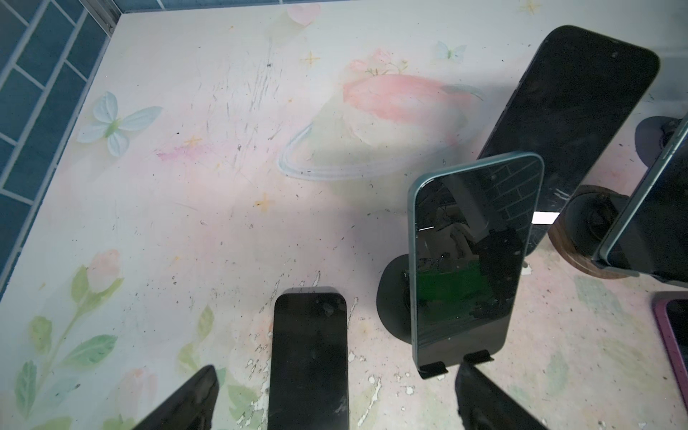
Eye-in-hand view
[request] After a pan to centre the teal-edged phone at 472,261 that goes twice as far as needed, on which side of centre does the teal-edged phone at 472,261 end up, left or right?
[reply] left
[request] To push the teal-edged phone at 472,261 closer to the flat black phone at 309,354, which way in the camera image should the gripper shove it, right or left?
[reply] left
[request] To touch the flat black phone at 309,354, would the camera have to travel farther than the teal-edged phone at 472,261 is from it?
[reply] yes
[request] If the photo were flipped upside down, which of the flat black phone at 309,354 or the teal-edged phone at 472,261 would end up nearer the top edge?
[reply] the flat black phone
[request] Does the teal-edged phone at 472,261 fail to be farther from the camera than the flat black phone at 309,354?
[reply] yes
